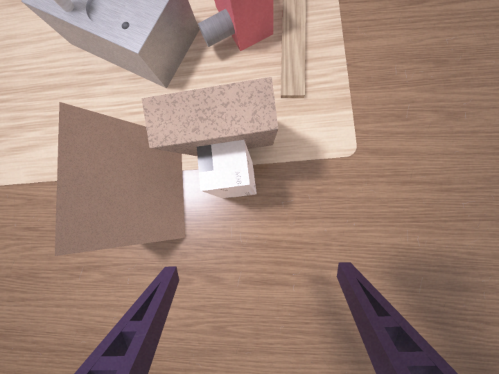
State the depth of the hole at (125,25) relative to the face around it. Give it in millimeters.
6
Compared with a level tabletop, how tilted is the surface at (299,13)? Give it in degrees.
0
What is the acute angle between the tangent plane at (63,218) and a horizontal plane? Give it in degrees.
60
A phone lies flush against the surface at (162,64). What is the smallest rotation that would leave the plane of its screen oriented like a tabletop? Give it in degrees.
90
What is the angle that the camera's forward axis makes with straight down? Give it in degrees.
9
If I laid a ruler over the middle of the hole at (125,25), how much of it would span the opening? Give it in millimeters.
9
